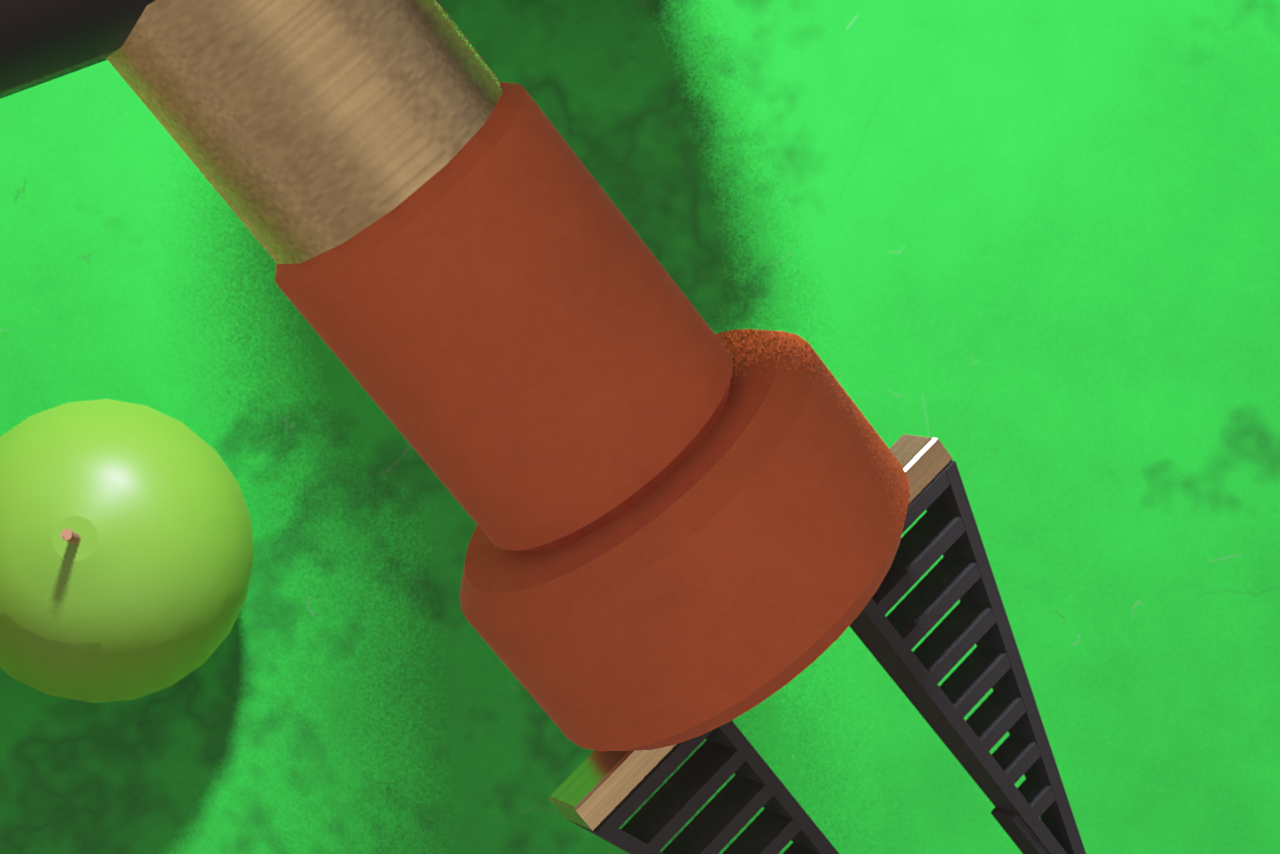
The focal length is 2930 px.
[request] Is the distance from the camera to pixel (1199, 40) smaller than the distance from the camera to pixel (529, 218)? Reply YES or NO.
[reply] NO.
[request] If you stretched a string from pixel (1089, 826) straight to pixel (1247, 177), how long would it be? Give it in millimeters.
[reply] ~164 mm.
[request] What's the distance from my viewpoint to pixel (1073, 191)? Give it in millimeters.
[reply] ~721 mm.
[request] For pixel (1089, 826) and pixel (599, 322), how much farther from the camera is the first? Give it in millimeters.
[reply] ~209 mm.
